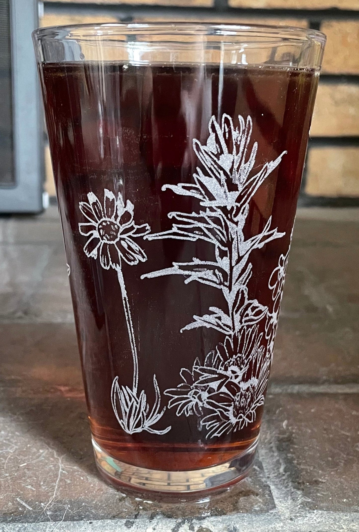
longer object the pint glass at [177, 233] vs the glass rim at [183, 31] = the pint glass
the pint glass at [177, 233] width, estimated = 7.3 centimeters
